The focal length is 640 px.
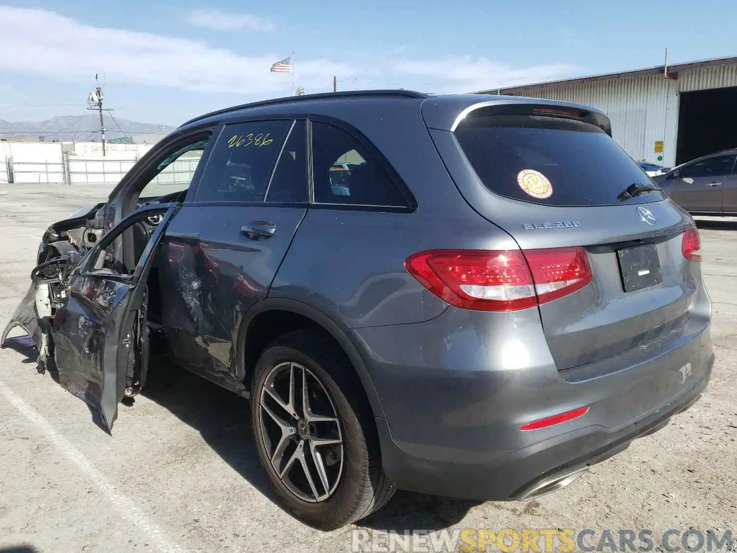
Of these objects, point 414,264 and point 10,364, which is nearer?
point 414,264

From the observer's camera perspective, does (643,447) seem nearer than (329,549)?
No

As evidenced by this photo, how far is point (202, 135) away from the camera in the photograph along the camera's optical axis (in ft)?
12.7

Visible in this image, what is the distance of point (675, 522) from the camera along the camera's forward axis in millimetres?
2793

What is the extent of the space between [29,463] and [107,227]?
194cm

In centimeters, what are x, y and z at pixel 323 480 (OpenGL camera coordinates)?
(-19, -86, -269)

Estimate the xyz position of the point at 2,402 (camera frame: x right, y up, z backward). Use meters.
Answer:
(-2.44, -0.84, -4.25)

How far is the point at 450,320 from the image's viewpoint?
218 cm

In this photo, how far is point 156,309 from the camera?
3.93 m

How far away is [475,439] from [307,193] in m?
1.35

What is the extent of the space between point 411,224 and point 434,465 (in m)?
0.87

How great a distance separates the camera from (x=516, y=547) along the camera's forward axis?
2.66 m

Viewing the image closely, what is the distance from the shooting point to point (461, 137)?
251cm

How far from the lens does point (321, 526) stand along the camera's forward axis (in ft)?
8.97

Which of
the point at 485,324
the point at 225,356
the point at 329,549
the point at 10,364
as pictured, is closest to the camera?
the point at 485,324

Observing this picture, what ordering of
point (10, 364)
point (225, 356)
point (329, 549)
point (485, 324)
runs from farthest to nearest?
point (10, 364) > point (225, 356) > point (329, 549) > point (485, 324)

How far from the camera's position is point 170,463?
11.2 ft

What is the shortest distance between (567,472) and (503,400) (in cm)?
41

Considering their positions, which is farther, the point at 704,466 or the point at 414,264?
the point at 704,466

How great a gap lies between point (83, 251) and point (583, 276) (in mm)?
3848

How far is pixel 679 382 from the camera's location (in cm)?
266

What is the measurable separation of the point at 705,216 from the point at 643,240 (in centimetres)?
1389

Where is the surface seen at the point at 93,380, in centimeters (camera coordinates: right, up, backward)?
(-160, -60, -370)
